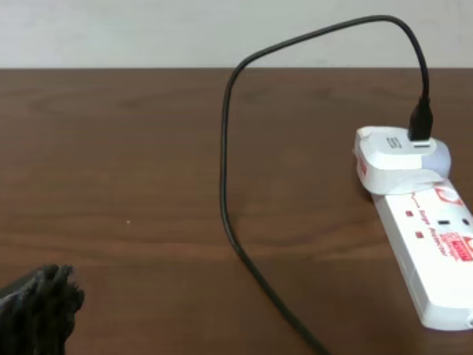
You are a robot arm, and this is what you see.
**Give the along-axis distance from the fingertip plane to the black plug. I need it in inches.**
9.8

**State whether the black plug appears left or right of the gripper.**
right

